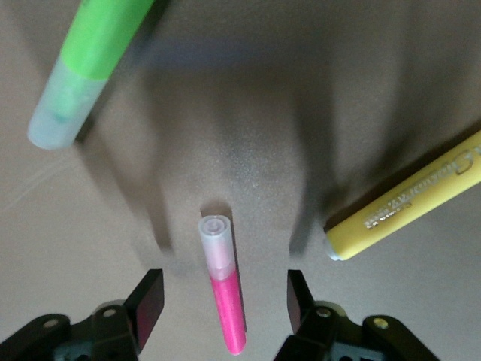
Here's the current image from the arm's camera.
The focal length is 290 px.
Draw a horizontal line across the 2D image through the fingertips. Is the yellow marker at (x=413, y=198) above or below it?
Above
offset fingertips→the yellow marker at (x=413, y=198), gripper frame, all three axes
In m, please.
Right: 0.080 m, up: 0.060 m and back: 0.041 m
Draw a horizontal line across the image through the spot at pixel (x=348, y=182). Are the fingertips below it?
Yes
